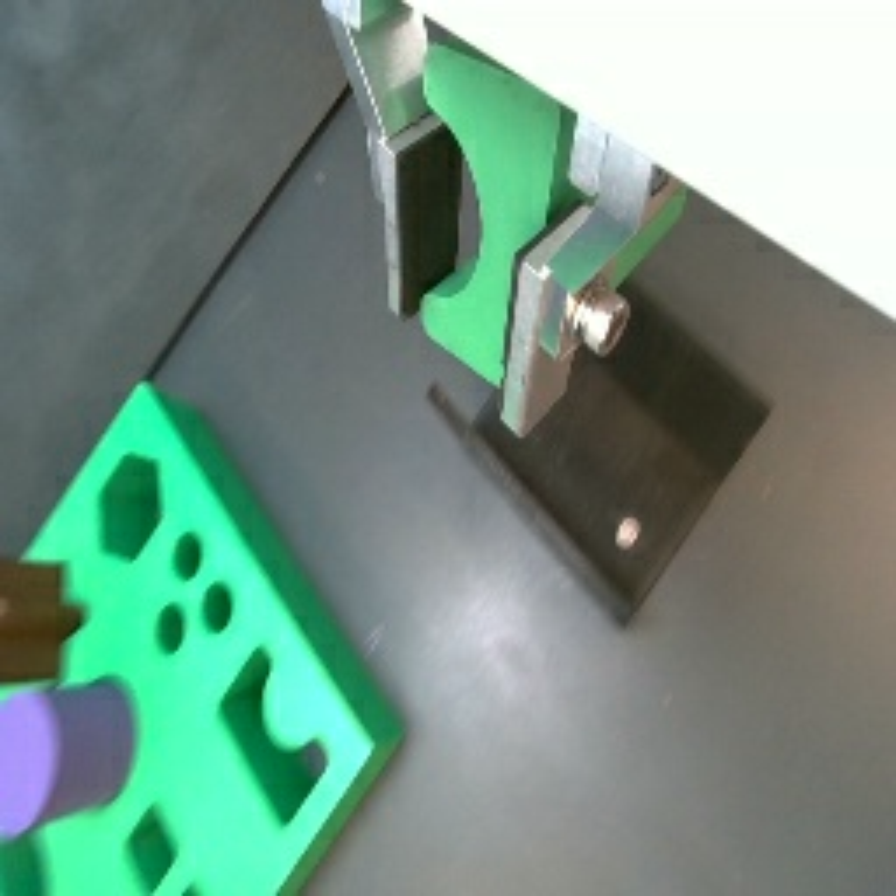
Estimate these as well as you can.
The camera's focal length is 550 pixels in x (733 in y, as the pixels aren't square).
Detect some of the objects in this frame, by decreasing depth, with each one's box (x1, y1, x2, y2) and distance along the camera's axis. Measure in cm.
- black metal bracket: [430, 294, 770, 623]; 29.7 cm
- purple cylinder: [0, 679, 136, 836]; 26.1 cm

